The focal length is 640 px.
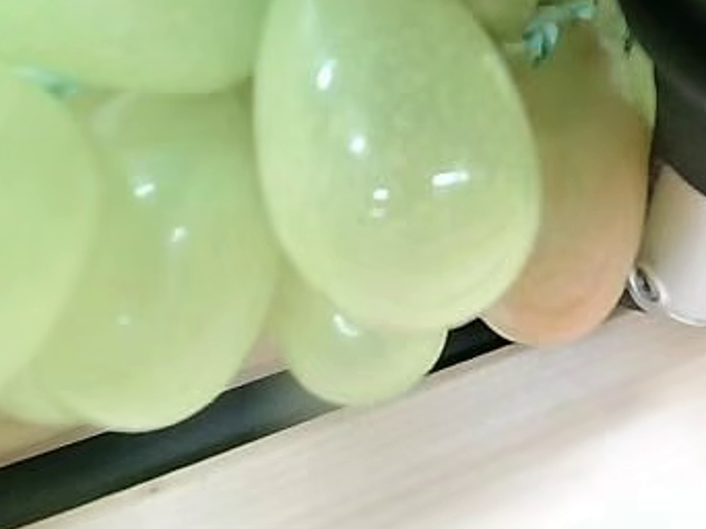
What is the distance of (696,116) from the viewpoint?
6.1 cm

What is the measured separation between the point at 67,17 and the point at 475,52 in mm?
38

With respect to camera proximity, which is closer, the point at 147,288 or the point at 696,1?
the point at 696,1

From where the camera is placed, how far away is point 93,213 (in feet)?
0.245

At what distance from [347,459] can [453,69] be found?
0.197 feet

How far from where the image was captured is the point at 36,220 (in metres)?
0.071

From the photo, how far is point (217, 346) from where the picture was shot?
3.09 inches

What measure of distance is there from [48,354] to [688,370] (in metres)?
0.086

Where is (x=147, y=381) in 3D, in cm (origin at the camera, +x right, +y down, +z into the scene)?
(-2.2, 1.3, 7.8)

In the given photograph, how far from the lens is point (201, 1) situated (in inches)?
2.65

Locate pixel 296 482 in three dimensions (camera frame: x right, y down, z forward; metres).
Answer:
(-0.007, 0.031, 0.097)

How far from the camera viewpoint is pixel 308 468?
9.8 cm

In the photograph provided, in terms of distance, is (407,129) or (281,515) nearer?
(407,129)

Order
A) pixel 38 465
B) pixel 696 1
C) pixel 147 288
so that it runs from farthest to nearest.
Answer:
pixel 38 465, pixel 147 288, pixel 696 1

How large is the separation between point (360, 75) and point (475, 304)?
27 millimetres

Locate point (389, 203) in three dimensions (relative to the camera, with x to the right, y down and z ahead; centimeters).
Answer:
(0.4, -0.6, 6.3)

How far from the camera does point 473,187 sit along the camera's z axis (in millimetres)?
64

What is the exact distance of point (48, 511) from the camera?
10.1 cm

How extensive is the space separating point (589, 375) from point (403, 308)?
0.146 ft

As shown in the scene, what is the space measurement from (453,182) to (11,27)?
0.043 m

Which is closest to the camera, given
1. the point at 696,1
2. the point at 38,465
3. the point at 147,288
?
the point at 696,1

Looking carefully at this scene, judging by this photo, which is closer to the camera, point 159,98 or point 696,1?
point 696,1

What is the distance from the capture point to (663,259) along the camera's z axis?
0.082 meters
